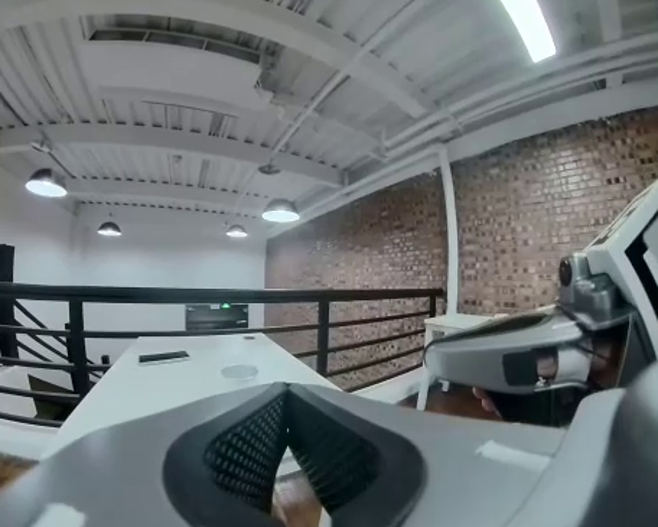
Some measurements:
What's the range from the camera to point x=461, y=302? Round it.
2.2 m
does point x=332, y=169 sit closer to the lens than point x=104, y=392 does
no
Give me the range from the camera to point x=218, y=90. Round it.
1.5 m
Length of the straight line joining point x=318, y=119 and point x=332, y=169? Round it.
1.5 m
